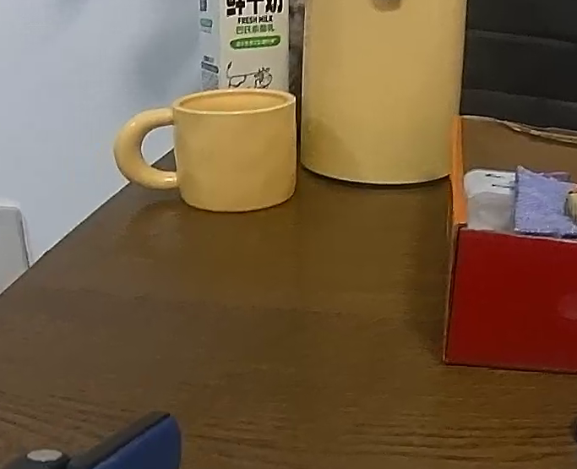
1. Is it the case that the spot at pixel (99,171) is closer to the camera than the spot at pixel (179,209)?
no
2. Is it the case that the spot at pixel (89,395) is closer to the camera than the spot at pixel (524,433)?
no
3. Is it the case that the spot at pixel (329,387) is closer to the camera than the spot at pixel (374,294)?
yes
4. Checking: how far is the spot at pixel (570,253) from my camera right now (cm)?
approx. 24.6 centimeters
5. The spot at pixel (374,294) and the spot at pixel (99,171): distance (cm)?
approx. 62.3 centimeters
